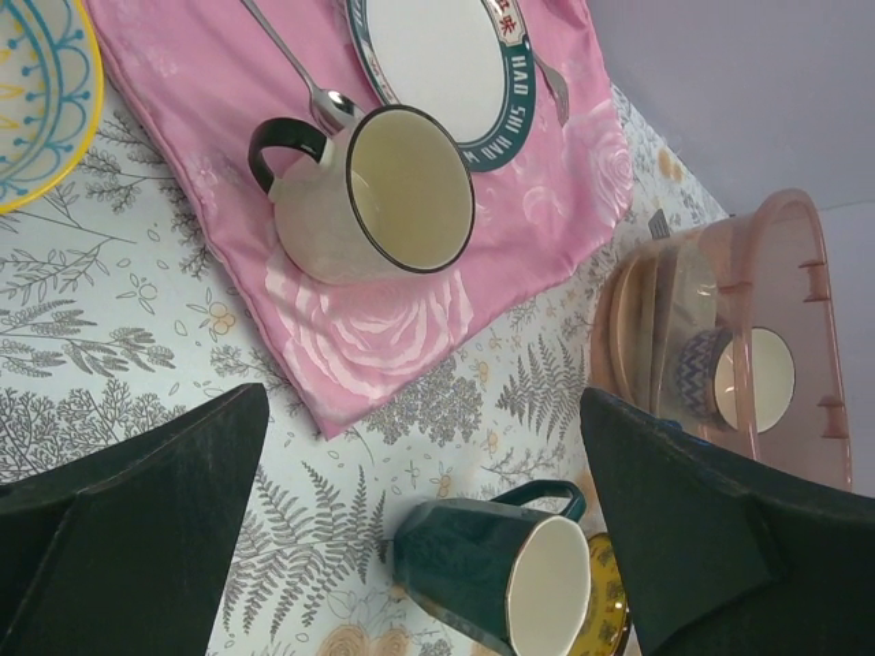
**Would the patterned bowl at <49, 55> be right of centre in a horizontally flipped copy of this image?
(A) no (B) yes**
B

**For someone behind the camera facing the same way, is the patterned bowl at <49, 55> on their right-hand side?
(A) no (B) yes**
A

